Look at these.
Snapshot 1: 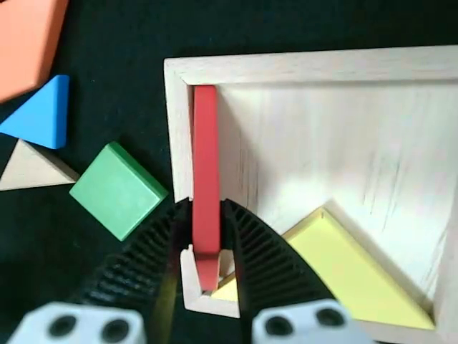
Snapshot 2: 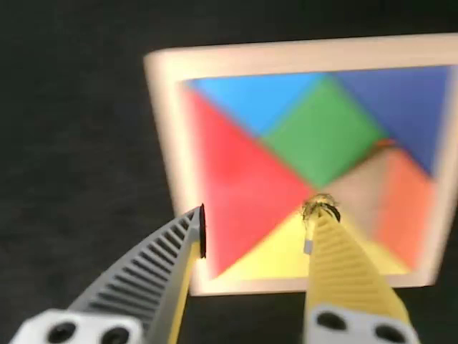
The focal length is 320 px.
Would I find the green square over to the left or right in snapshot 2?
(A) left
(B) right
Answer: B
